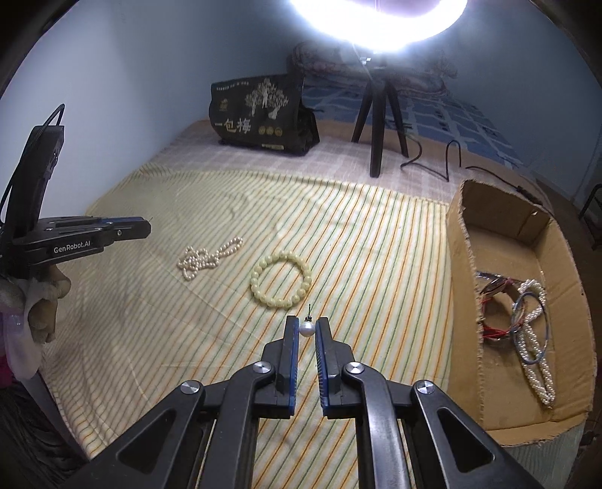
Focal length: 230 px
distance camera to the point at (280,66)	0.790 meters.
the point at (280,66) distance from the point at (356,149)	0.837 meters.
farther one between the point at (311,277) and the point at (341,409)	The point at (311,277).
